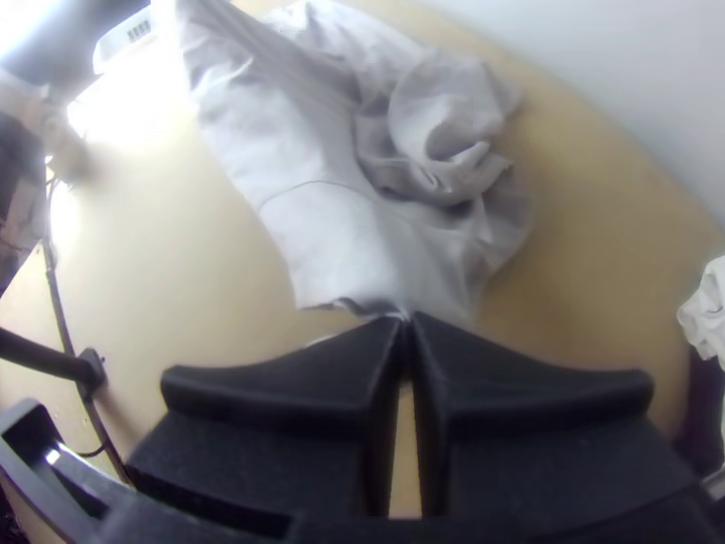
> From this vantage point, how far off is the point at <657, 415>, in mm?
approximately 238 millimetres
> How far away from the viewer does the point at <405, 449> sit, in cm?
approximately 25.8 centimetres
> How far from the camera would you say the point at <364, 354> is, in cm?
approximately 7.1 centimetres
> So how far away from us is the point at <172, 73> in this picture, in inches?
approximately 18.5 inches
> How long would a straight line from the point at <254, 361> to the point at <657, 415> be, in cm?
approximately 40.5 centimetres
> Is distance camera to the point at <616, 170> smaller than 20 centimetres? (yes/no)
no
